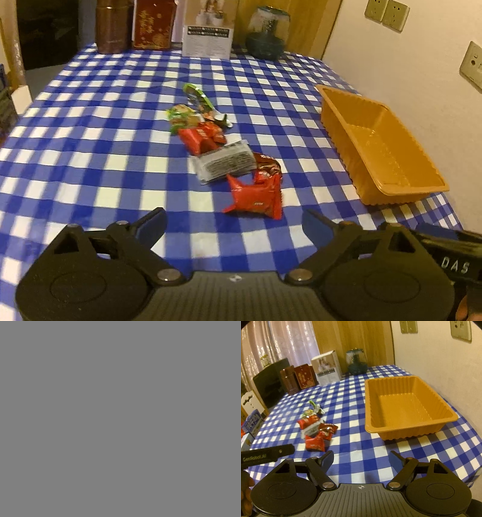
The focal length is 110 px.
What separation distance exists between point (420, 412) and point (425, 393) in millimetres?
70

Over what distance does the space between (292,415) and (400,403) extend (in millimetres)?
456

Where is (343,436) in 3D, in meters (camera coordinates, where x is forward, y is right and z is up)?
(0.300, -0.046, -0.030)

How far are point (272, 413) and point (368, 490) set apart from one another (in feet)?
2.341

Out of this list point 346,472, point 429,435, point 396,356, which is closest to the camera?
point 346,472

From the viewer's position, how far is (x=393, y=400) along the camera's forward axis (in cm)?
38.4

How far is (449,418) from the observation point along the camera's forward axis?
7.34 inches

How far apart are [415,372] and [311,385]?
0.634m

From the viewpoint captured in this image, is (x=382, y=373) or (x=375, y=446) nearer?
(x=375, y=446)

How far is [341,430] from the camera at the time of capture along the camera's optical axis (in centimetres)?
31.7

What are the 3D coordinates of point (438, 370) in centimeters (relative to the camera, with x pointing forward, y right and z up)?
(33.1, 30.7, 21.6)

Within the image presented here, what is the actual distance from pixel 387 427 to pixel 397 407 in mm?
175

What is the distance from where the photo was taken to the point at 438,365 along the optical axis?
319mm

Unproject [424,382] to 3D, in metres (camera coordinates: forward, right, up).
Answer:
(0.323, 0.220, 0.146)

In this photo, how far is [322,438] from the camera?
27.4cm

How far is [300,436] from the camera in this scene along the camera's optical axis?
332 millimetres

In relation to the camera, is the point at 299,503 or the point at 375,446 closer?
the point at 299,503

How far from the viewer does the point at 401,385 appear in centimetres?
39.2

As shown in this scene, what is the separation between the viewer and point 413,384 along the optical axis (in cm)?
38.2

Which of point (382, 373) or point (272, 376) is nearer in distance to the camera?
point (382, 373)

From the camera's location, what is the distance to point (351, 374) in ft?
2.222

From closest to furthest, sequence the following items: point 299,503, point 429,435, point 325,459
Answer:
point 299,503 < point 325,459 < point 429,435

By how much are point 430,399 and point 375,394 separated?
205mm
